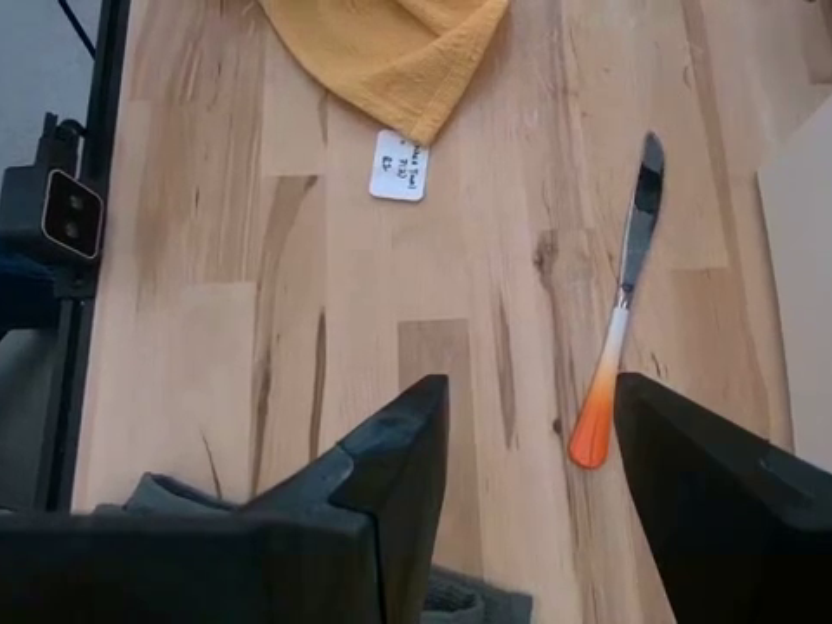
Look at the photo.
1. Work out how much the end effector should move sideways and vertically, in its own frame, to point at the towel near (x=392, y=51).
7.2 centimeters left, then 8.8 centimeters up.
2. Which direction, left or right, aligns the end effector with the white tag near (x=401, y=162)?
Left.
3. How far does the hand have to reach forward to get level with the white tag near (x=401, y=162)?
28.9 centimeters.
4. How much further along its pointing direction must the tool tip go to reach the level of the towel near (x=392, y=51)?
32.3 centimeters.
